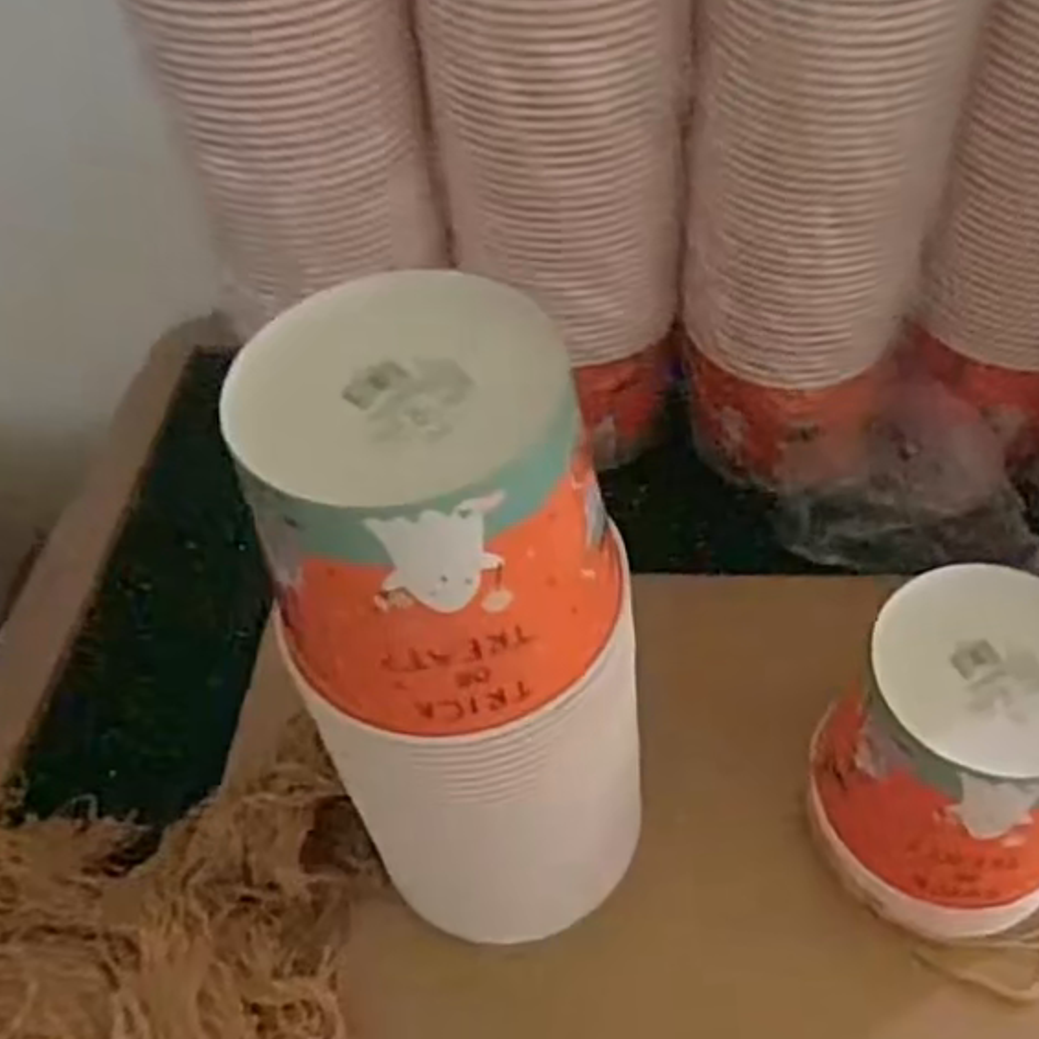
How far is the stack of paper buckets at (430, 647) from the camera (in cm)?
54.6
